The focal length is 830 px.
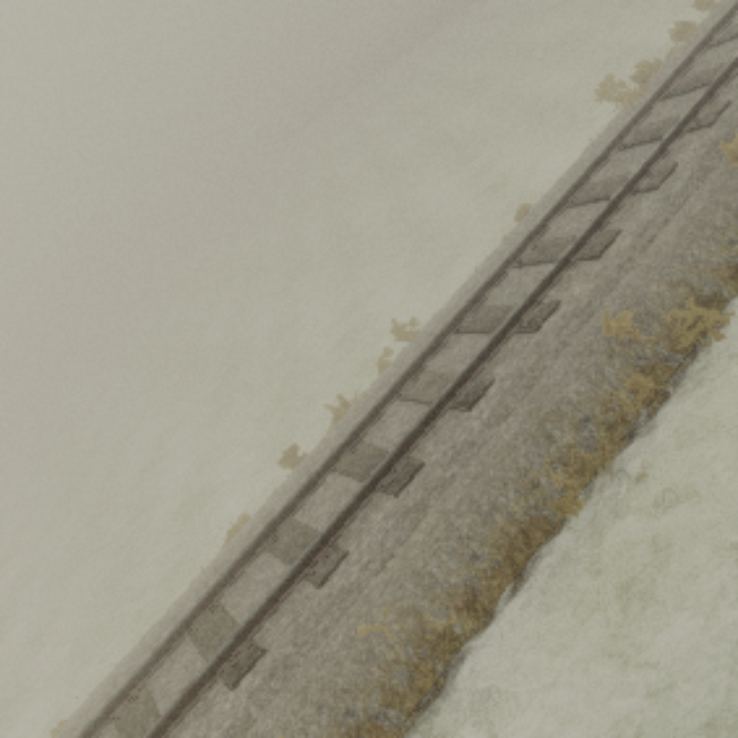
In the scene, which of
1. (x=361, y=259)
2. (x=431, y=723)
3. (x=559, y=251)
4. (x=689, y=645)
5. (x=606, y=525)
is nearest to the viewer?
(x=689, y=645)

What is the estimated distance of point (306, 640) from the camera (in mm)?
9187

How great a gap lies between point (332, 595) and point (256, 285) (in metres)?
25.3

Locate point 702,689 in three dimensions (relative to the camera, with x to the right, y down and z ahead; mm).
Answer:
(2802, 2678, 6771)

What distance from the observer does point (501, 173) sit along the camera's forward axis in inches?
846

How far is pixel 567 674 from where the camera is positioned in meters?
7.92

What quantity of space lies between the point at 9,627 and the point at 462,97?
24.3 meters

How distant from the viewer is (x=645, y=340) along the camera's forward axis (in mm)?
9555

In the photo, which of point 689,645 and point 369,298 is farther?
point 369,298

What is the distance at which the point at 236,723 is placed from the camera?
891 cm

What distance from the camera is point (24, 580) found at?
24.5m

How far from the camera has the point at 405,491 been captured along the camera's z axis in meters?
9.99

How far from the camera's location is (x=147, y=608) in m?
16.5

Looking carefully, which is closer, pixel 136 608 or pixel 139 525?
pixel 136 608

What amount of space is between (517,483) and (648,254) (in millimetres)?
3736

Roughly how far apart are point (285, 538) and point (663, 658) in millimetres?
5425

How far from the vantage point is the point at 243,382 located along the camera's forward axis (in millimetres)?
24334

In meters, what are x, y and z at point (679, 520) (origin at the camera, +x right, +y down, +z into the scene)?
(3.21, 1.55, 8.37)

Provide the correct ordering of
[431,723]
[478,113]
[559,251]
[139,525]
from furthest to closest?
[478,113], [139,525], [559,251], [431,723]

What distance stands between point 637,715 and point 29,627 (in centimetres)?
1771

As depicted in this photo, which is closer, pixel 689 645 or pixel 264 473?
pixel 689 645
